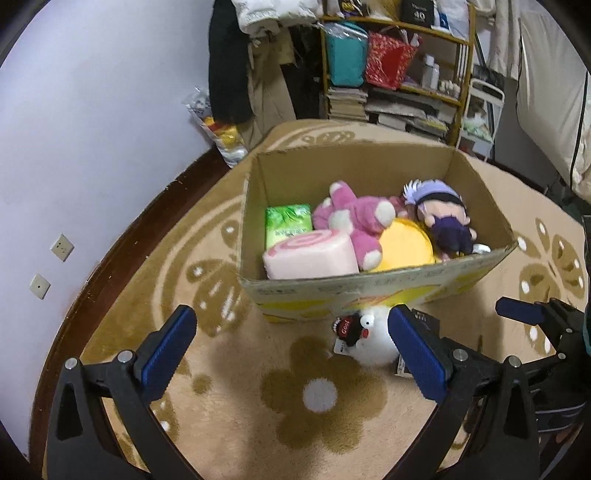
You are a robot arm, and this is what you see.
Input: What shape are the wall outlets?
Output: Square
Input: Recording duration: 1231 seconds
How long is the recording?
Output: The recording is 1231 seconds long.
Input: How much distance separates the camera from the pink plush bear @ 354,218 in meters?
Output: 0.201
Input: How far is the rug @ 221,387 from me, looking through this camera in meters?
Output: 0.181
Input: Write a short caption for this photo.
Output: A robot's grippers reach toward an open cardboard box of soft toys on a patterned rug.
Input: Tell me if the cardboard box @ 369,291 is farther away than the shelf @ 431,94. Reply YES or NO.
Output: NO
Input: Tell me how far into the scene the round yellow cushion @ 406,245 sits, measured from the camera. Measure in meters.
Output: 0.206
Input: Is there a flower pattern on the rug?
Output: Yes, there is.
